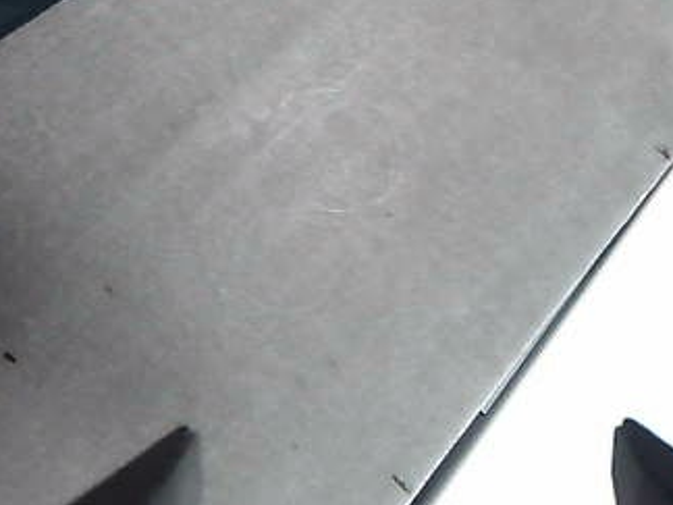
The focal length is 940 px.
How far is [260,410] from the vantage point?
0.38m

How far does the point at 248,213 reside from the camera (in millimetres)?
408

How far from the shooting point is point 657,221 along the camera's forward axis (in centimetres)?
46.0

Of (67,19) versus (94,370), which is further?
(67,19)

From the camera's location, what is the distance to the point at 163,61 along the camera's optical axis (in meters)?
0.42

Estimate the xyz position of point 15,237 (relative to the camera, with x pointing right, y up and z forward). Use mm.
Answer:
(-125, 6, 382)

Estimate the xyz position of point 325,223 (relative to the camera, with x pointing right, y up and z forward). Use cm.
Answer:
(-0.5, 1.3, 41.5)

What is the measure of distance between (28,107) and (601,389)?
0.908 ft

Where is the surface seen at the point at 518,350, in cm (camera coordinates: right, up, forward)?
(8.1, -4.4, 41.7)

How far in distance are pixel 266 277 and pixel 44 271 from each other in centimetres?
8.7

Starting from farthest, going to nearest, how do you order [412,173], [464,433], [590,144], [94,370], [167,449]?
[590,144] > [412,173] > [464,433] > [94,370] > [167,449]

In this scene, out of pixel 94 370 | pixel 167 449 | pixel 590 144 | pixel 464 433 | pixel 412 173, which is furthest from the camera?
pixel 590 144

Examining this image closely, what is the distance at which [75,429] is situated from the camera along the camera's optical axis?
365 millimetres

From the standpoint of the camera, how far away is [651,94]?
482 millimetres

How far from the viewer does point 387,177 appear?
0.43 metres

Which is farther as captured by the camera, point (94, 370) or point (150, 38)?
point (150, 38)

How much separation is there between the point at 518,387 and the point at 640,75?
187mm

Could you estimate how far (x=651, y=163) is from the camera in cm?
46.7

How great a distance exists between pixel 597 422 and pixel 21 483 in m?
0.24

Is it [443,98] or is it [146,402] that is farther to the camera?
[443,98]

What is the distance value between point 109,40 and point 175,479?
0.34 m

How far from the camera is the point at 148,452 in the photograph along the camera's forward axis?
0.12 m

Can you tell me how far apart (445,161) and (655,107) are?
12.6cm
